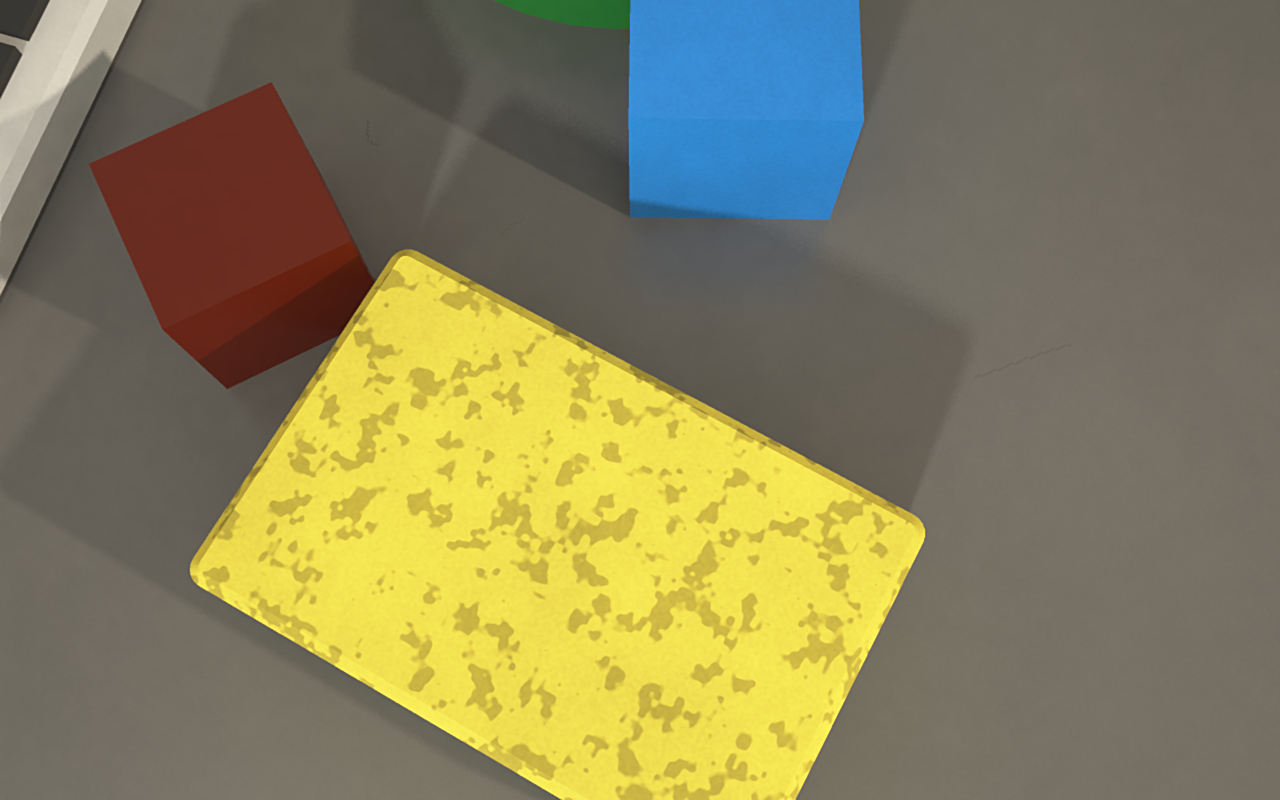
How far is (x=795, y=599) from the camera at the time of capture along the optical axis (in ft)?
0.637

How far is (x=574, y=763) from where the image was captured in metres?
0.187

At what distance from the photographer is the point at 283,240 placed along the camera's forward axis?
0.687 feet

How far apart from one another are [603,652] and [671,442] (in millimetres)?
35

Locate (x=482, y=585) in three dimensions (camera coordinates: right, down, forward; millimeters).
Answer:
(-24, 29, 195)

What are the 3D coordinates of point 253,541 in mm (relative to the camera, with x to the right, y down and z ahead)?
(-61, 22, 196)

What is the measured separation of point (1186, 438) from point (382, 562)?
149mm

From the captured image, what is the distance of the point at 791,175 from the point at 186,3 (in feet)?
0.436

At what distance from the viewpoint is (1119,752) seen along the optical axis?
219 mm

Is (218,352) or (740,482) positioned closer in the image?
(740,482)

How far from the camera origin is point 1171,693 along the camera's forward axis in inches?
8.74

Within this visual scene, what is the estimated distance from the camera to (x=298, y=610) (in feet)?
0.635

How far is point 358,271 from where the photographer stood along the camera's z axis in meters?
0.221

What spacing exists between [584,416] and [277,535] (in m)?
0.052

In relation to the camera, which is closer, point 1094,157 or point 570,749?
point 570,749

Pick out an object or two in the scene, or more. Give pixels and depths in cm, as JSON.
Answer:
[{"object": "sponge", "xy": [559, 552], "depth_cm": 19.6}]

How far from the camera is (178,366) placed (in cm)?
23.9
